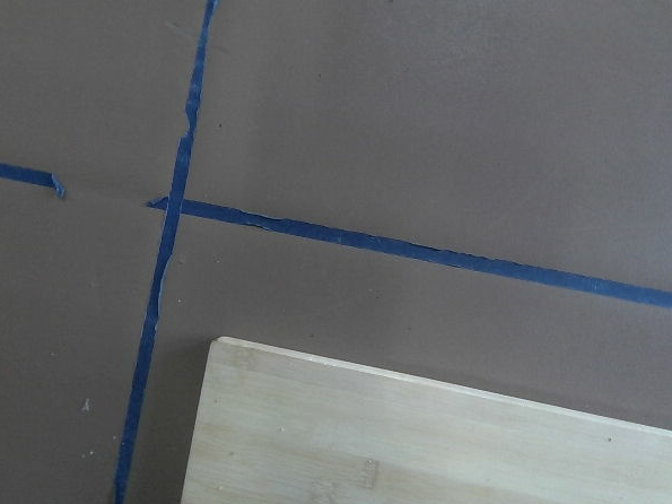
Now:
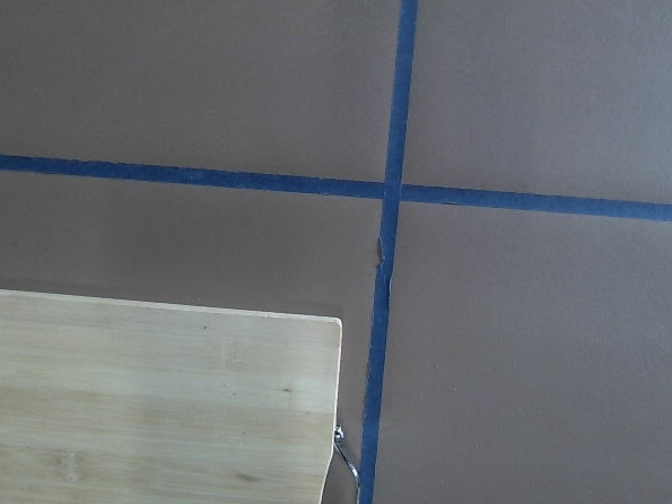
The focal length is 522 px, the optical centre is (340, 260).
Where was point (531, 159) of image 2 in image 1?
out of view
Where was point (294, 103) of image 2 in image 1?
out of view
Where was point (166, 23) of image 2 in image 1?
[590, 137]
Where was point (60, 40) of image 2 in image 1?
[482, 142]
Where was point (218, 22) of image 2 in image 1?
[643, 141]
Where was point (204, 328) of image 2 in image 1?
[607, 439]
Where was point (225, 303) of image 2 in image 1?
[615, 413]
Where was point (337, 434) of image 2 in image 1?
out of view
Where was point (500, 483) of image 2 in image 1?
out of view
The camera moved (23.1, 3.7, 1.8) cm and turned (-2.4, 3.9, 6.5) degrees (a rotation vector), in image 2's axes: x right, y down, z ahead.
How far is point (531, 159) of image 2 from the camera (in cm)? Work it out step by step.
In image 1: out of view, so can't triangulate
Depth by eye: about 31.6 cm
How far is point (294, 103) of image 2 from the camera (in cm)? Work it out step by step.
In image 1: out of view, so can't triangulate
Depth by eye: about 31.8 cm
